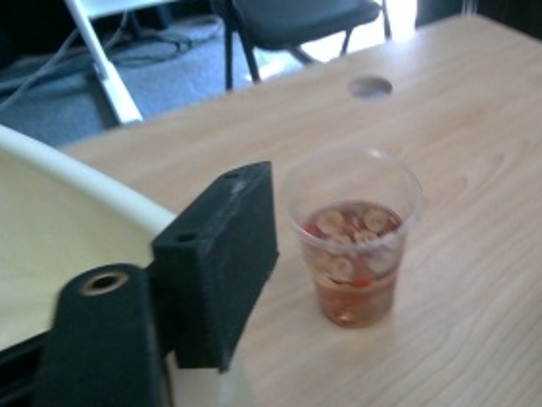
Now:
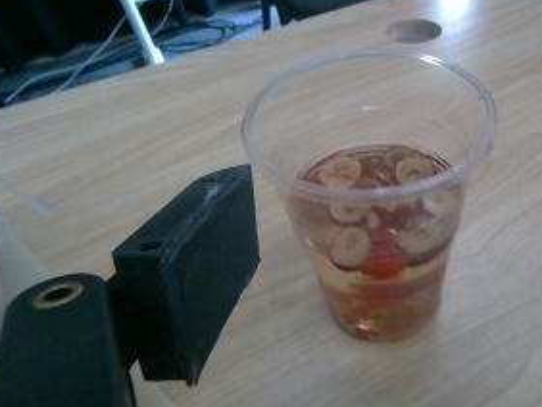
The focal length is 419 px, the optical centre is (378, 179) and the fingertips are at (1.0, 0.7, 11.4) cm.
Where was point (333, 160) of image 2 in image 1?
[325, 213]
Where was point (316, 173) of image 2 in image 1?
[314, 223]
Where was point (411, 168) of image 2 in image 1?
[375, 219]
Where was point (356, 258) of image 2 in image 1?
[343, 275]
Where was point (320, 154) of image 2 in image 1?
[316, 208]
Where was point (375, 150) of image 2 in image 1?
[351, 207]
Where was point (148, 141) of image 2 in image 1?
[166, 185]
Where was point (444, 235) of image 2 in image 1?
[395, 260]
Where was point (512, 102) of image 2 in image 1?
[444, 153]
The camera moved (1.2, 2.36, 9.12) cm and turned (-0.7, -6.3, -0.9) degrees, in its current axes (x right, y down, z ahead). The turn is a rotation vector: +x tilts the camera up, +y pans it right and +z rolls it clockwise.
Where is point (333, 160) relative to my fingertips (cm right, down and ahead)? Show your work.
In image 1: (325, 213)
Lens distortion: small
Corrected for the turn = (325, 213) rotated by (0.7, 6.3, 0.9) degrees = (371, 207)
Disparity in y = 207 - 160 = 47 px
Pixels from centre = 207 - 179 = 28 px
Depth = (focal length * move down - pixels from centre * move ahead) / disparity = (419 * 2.36 - 28 * 9.12) / 47 = (988.84 - 255.36) / 47 = 733.48 / 47 = 15.6 cm
Right of the camera = (x - centre x) * depth / focal length = (333 - 378) * 15.6 / 419 = -1.7 cm
Down from the camera = (y - centre y) * depth / focal length = (160 - 179) * 15.6 / 419 = -0.7 cm
From the fingertips = (right, down, depth) - fingertips = (-1.7, -0.7, 15.6) - (1.0, 0.7, 11.4) = (-2.7, -1.4, 4.2) cm
Would the fingertips close on that exact spot? no
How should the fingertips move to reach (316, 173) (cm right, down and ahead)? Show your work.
In image 1: (314, 223)
Lens distortion: small
Corrected for the turn = (314, 223) rotated by (0.7, 6.3, 0.9) degrees = (360, 217)
Disparity in x = 360 - 316 = 44 px
Pixels from centre = 360 - 378 = -18 px
Depth = (focal length * move right - pixels from centre * move ahead) / disparity = (419 * 1.2 - (-18) * 9.12) / 44 = (502.8 - (-164.16)) / 44 = 666.96 / 44 = 15.2 cm
Right of the camera = (x - centre x) * depth / focal length = (316 - 378) * 15.2 / 419 = -2.2 cm
Down from the camera = (y - centre y) * depth / focal length = (173 - 179) * 15.2 / 419 = -0.2 cm
From the fingertips = (right, down, depth) - fingertips = (-2.2, -0.2, 15.2) - (1.0, 0.7, 11.4) = (-3.2, -0.9, 3.8) cm
Would the fingertips close on that exact spot? no
